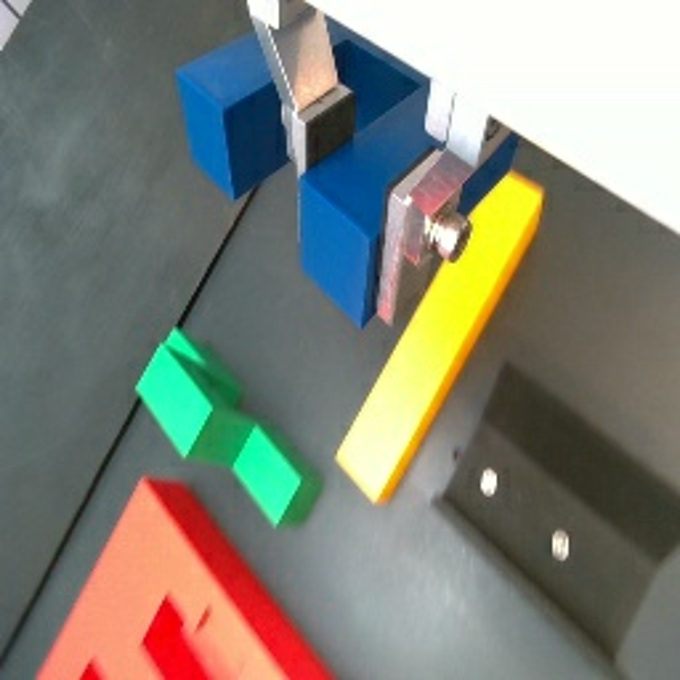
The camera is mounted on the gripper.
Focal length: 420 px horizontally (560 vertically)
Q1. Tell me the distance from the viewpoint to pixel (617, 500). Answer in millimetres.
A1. 250 millimetres

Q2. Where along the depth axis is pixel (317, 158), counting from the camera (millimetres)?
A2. 142 millimetres

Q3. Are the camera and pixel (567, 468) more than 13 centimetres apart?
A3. yes

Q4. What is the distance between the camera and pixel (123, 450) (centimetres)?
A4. 41.0 centimetres

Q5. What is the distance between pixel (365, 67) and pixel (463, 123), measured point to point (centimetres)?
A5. 10.0 centimetres

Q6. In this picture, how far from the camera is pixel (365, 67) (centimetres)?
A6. 19.1 centimetres

